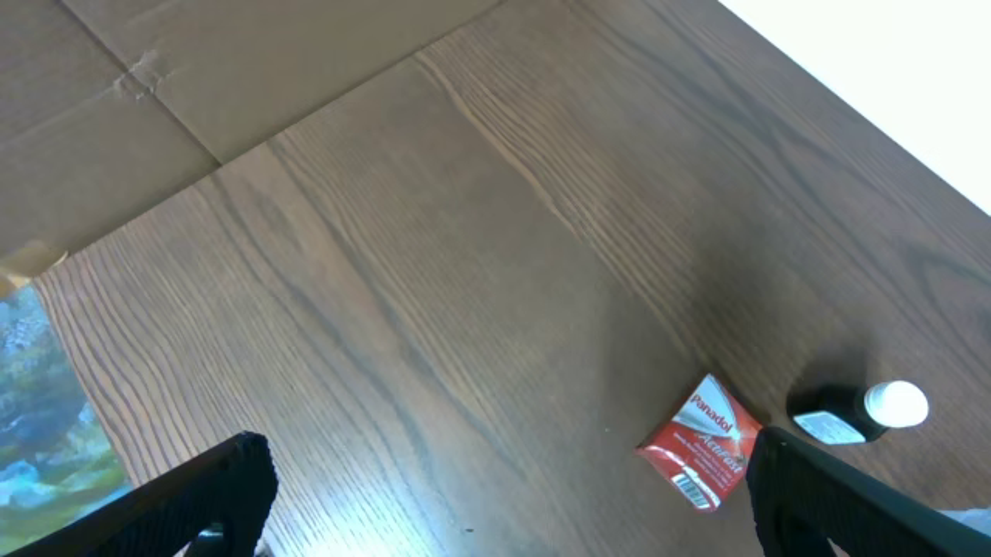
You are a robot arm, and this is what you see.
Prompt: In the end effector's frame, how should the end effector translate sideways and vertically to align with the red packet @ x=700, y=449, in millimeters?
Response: Right 160 millimeters, then down 224 millimeters.

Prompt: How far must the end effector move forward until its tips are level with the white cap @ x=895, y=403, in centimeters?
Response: Approximately 19.7 centimeters.

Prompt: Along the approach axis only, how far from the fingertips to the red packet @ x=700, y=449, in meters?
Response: Approximately 0.227 meters.

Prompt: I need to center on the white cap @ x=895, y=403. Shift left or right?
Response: Right.

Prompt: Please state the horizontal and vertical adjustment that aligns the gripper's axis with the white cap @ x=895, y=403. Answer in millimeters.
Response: Right 270 millimeters, then down 152 millimeters.

